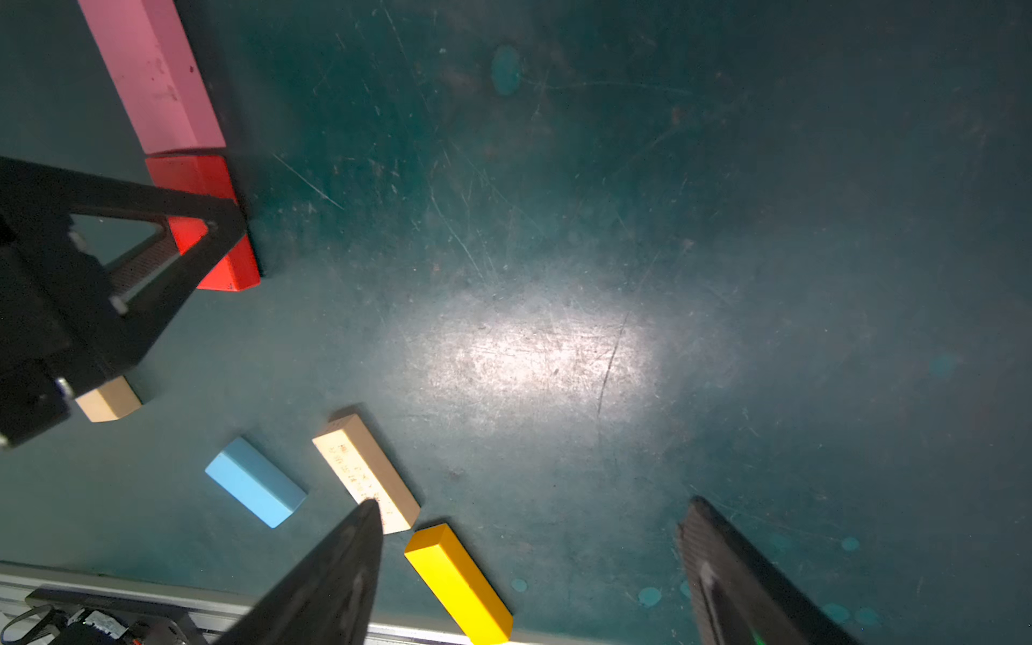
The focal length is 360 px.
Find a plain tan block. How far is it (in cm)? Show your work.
Location: (349, 449)
Edges: (330, 422), (408, 529)
Span in pixels = √((408 - 330)² + (529 - 422)²) = 132 px
Real span ≈ 8.0 cm
Distance from the camera = focal length × real span / span in pixels = 360 × 8.0 / 132 = 21.8 cm
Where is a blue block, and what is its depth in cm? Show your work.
Location: (242, 471)
Edges: (221, 452), (291, 513)
Span in pixels = √((291 - 221)² + (513 - 452)²) = 93 px
Real span ≈ 5.8 cm
Distance from the camera = focal length × real span / span in pixels = 360 × 5.8 / 93 = 22.5 cm
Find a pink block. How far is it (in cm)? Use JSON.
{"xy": [137, 28], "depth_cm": 14.2}
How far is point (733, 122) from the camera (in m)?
0.134
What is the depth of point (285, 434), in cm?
23.6
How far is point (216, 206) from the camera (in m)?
0.155
